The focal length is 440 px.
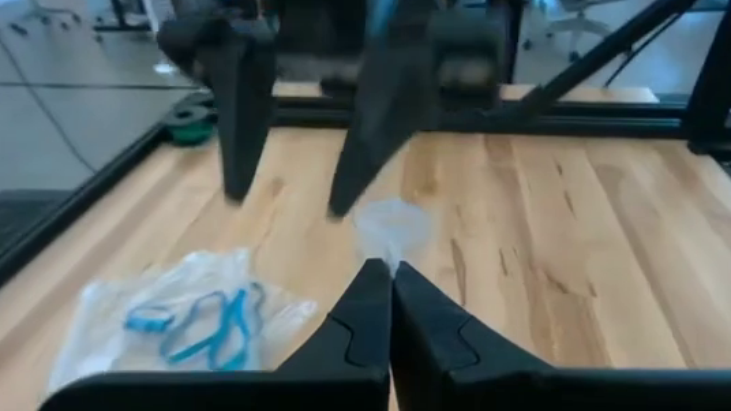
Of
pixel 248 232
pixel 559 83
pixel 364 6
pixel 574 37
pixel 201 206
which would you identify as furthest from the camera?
pixel 574 37

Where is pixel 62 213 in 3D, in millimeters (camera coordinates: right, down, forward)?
(-341, 9, 478)

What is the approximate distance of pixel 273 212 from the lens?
487 mm

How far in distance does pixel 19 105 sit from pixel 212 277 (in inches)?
128.60

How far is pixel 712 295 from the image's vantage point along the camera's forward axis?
14.58 inches

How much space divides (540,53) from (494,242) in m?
2.727

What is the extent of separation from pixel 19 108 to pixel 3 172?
3.073 feet

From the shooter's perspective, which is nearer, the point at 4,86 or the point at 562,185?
the point at 562,185

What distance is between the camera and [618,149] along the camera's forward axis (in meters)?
0.569

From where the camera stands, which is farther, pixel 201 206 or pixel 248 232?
pixel 201 206

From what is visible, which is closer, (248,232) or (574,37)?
(248,232)

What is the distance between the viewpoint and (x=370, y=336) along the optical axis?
0.067 metres

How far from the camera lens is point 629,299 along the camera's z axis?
369mm

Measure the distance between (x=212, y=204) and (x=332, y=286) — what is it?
0.199 meters

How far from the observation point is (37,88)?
3.045 m

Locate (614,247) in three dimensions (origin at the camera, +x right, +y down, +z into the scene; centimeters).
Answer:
(23.2, 4.0, 42.0)

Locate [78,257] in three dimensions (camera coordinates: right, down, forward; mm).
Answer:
(-293, 53, 436)

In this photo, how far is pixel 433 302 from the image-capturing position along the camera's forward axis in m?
0.080

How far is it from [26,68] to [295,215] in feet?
13.171

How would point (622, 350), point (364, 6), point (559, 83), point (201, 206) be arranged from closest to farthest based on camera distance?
point (364, 6) → point (622, 350) → point (201, 206) → point (559, 83)

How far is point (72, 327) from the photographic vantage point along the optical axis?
360 millimetres

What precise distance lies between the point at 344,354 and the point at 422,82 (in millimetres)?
160

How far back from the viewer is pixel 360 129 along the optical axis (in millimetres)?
202
